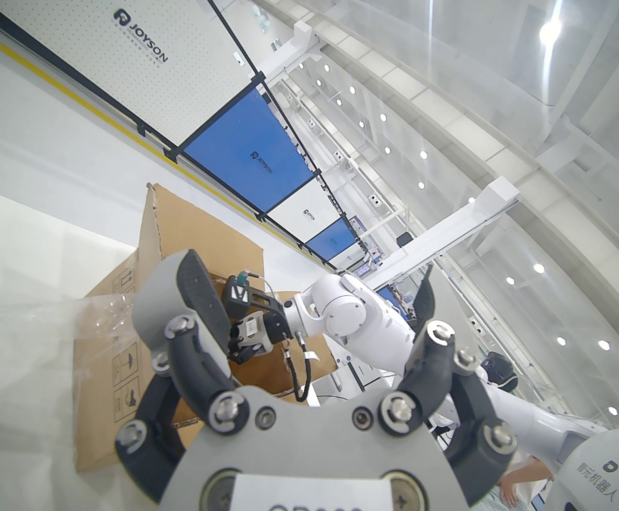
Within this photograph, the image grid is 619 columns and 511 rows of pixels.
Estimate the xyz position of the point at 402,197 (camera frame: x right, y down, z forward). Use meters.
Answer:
(3.597, -2.384, 9.474)

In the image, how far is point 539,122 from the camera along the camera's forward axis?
6.022 metres

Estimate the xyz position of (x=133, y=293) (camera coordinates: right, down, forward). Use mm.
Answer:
(-231, 48, 285)

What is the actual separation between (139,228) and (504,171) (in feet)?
29.324

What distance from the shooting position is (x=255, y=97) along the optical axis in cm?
213.2

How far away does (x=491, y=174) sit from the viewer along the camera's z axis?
7180mm

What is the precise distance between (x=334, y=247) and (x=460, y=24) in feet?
25.155

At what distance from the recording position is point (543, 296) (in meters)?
7.465

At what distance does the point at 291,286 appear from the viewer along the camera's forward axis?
3159mm

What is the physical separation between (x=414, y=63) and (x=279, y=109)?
9056mm

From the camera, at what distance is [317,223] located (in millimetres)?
4372

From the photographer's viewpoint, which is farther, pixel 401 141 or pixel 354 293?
pixel 401 141

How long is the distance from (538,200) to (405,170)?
15.312ft

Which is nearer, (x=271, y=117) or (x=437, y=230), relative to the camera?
(x=271, y=117)

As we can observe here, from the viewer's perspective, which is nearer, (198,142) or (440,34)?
(198,142)

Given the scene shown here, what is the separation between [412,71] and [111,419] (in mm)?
11406

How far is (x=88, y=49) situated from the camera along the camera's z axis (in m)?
1.356

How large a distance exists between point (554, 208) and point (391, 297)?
5.274 metres

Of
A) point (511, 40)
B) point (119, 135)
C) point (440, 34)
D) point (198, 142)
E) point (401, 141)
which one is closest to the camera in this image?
point (119, 135)

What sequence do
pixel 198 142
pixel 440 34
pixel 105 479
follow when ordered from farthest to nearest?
pixel 440 34 > pixel 198 142 > pixel 105 479

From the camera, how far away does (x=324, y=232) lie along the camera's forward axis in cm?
473.5

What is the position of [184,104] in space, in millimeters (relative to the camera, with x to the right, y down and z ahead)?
(-1124, -1303, 1915)

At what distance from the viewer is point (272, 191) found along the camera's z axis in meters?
3.221
